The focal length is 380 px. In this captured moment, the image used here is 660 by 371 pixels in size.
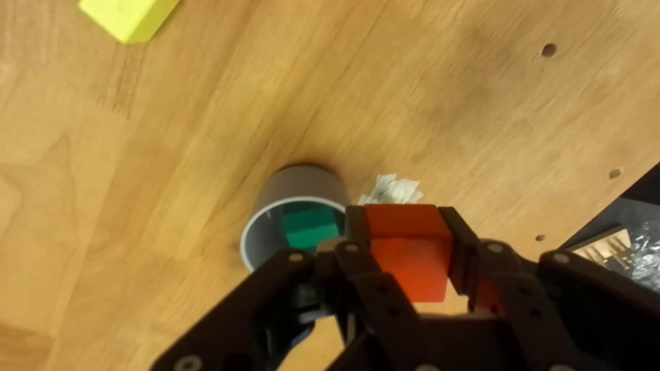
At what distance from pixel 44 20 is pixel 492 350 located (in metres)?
0.286

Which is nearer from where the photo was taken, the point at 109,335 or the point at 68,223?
the point at 68,223

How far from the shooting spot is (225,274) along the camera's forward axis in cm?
35.0

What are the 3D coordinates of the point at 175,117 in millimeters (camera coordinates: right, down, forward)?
(-110, -49, 265)

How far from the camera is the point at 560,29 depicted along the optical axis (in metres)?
0.249

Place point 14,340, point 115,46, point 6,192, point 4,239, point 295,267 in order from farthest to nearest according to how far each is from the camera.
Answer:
point 14,340 > point 4,239 > point 6,192 > point 115,46 > point 295,267

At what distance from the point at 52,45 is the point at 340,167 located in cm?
20.3

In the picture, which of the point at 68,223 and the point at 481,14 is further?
the point at 68,223

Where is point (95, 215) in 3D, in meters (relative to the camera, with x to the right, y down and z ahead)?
(-0.190, 0.022, 0.305)

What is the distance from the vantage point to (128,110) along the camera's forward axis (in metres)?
0.260

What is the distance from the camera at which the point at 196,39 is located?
238mm

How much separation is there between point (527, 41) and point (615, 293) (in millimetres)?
203

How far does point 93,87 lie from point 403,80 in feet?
0.679

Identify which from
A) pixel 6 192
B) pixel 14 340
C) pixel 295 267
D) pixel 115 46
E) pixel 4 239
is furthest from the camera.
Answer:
pixel 14 340

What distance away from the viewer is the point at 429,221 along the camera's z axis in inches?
6.11

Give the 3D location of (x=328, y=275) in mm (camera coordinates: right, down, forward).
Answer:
(-1, 28, 119)

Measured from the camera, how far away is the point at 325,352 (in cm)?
42.3

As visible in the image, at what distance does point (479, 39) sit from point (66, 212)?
13.16 inches

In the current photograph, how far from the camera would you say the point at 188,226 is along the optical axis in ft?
1.038

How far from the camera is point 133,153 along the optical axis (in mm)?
277

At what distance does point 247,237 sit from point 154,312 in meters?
0.181

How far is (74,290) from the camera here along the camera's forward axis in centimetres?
35.0

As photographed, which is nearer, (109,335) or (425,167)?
(425,167)
